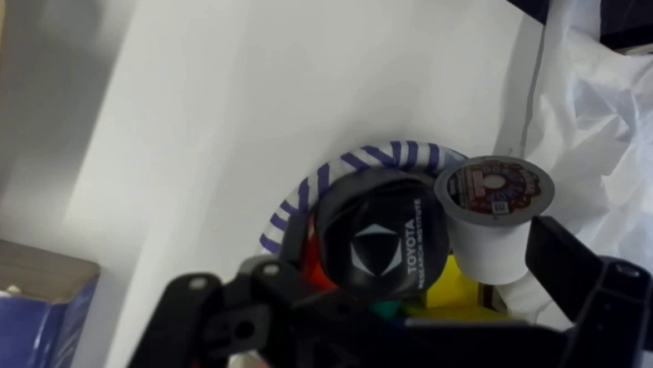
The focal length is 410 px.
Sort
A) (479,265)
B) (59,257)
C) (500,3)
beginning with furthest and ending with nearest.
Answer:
(500,3) > (59,257) > (479,265)

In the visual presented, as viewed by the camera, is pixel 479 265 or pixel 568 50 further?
pixel 568 50

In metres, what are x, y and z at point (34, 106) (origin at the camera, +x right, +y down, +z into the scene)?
(-0.135, -0.036, 0.194)

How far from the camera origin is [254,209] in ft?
0.725

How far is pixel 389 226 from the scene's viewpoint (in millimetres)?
158

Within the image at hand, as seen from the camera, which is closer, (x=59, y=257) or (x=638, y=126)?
(x=59, y=257)

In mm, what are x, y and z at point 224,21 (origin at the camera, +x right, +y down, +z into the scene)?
(-49, -79, 201)

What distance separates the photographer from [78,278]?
195 millimetres

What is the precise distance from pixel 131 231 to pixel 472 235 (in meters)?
0.166

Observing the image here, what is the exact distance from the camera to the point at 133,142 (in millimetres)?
204

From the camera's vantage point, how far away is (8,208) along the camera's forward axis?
0.200m

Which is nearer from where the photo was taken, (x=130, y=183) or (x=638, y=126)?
(x=130, y=183)

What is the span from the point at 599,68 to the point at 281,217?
8.09 inches

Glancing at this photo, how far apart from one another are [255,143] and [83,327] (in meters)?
0.129

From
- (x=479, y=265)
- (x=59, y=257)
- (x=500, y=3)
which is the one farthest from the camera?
(x=500, y=3)

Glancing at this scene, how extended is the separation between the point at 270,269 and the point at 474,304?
6.11 inches

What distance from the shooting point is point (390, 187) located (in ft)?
0.543

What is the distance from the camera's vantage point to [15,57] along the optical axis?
0.620ft

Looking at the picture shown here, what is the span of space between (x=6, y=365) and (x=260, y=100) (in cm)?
15.7

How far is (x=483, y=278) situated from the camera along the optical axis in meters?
0.186

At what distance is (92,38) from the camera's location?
0.193m

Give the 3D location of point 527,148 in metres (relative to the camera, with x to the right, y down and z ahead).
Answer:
(0.119, -0.021, 0.239)

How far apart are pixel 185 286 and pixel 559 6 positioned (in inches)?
9.71
